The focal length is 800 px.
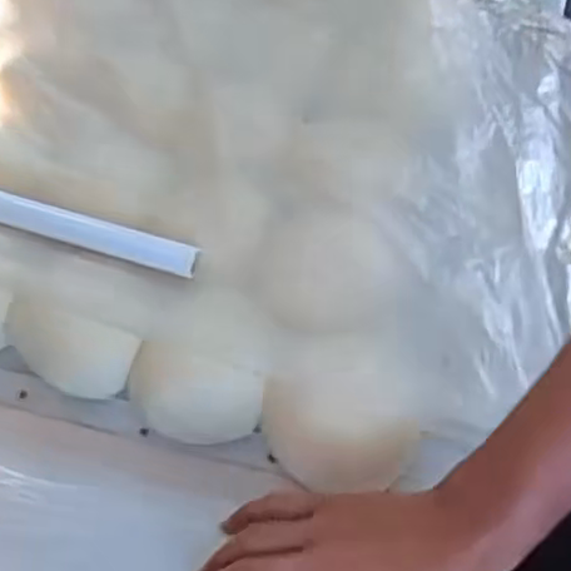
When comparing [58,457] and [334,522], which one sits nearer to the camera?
[334,522]

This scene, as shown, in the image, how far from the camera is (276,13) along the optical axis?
67.7 cm

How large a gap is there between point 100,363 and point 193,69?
258 mm

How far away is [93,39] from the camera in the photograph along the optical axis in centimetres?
64.5

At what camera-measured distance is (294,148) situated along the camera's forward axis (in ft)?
2.019

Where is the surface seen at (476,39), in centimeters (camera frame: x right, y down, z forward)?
(17.1, -22.1, 71.6)

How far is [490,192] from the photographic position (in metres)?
0.637

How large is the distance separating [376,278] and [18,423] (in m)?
0.272

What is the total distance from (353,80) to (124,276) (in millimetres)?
260

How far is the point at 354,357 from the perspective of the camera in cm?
53.5

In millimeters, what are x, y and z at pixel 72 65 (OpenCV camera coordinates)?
(-173, -178, 632)

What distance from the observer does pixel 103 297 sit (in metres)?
0.526

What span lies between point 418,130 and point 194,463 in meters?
0.309

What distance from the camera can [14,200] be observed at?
1.835ft

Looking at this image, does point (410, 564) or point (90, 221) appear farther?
point (90, 221)

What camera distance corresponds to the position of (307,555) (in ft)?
1.403

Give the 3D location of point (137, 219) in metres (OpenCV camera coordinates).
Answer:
(-0.108, -0.048, 0.570)

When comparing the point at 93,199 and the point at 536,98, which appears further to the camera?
the point at 536,98

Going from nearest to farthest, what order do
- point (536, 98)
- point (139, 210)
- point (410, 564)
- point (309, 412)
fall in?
1. point (410, 564)
2. point (309, 412)
3. point (139, 210)
4. point (536, 98)

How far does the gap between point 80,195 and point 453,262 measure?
277 mm

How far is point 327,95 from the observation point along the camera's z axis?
0.646 meters

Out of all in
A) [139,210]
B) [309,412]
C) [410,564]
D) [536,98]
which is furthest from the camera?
[536,98]

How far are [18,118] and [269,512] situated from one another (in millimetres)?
363
